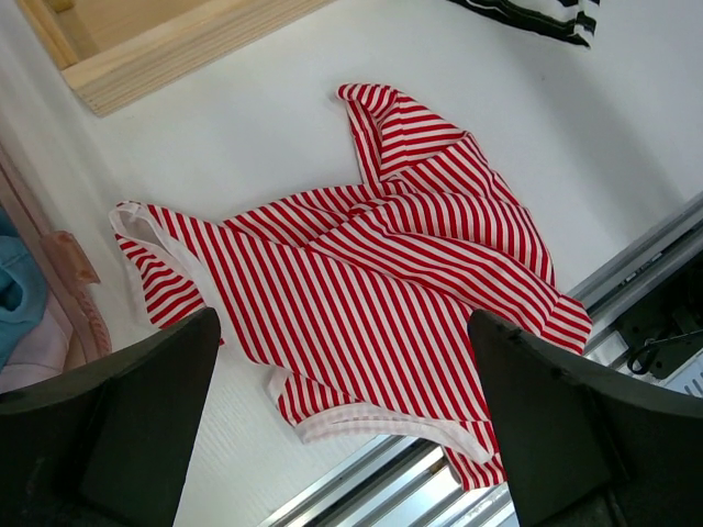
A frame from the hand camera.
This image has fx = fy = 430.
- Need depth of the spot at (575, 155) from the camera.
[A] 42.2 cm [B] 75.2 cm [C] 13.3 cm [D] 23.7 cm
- A
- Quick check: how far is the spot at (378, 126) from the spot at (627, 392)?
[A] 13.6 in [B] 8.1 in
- A
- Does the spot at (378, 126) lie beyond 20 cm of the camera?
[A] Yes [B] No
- A
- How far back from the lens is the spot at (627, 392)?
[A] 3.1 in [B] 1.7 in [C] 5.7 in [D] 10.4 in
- A
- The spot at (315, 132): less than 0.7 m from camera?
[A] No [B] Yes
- B
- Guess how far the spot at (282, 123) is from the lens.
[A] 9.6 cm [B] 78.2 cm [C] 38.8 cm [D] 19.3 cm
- C
